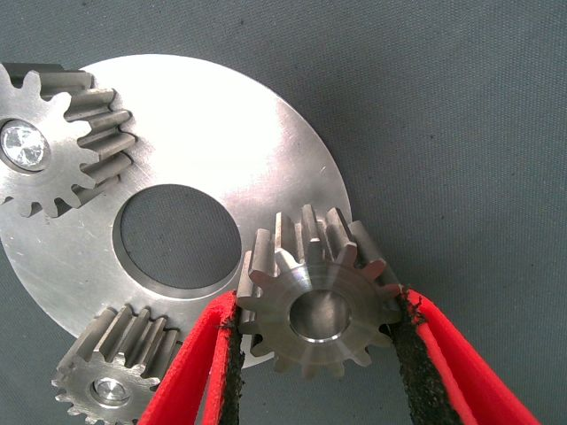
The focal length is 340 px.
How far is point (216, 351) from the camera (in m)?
0.07
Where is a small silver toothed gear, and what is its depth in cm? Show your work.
Position in the image: (314, 305)
Edges: (237, 293), (397, 289)
Apparent span = √((397 − 237)² + (293 − 289)²) = 160 px
Actual span ≈ 3.9 cm
Depth = focal length × actual span / apparent span = 340 × 3.9 / 160 = 8.3 cm
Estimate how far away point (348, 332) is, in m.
0.09
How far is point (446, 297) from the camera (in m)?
0.15
